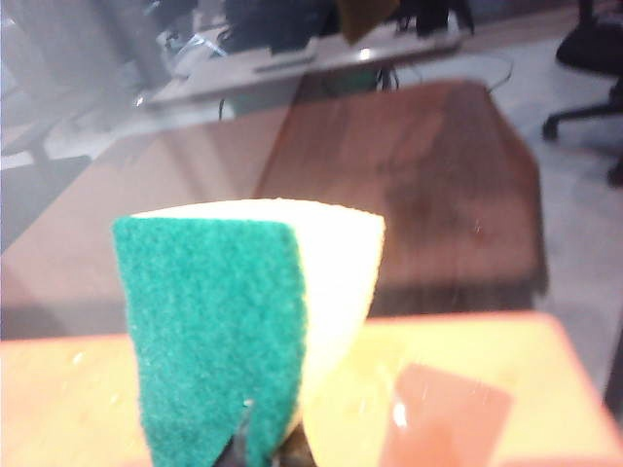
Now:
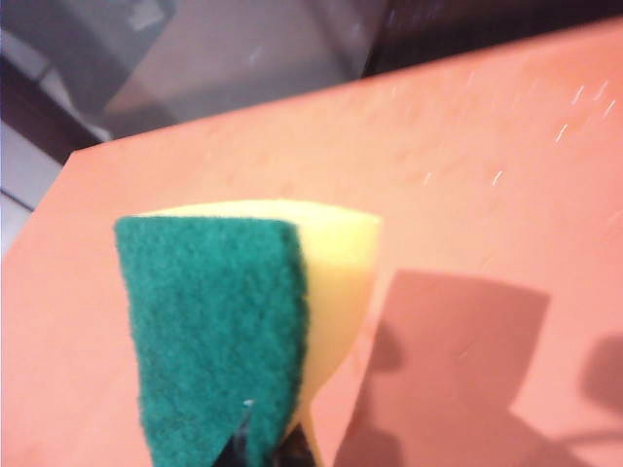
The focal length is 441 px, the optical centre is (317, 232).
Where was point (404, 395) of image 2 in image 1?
out of view
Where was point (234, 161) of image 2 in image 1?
[95, 394]
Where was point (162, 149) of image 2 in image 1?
[19, 361]
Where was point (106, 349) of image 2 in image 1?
out of view
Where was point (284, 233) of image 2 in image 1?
moved
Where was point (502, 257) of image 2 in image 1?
out of view
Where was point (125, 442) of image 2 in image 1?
out of view
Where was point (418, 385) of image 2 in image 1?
out of view
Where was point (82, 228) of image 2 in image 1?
out of view
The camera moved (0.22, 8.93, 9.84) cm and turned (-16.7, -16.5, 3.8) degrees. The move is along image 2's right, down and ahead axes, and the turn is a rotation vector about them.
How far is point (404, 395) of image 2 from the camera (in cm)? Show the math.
Match in image 1: out of view, so can't triangulate
Depth by eye ≈ 20.0 cm
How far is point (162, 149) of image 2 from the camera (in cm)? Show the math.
Match in image 1: (19, 361)
Lens distortion: small
Corrected for the turn = (19, 361) rotated by (16.7, 16.5, -3.8) degrees = (189, 233)
Parallax in y = 233 - 149 = 84 px
Pixels from centre = 233 - 232 = 1 px
Depth = (focal length · move down - pixels from centre · move ahead) / parallax = (441 · 8.93 - 1 · 9.84) / 84 = (3938.13 - 9.84) / 84 = 3928.29 / 84 = 46.8 cm
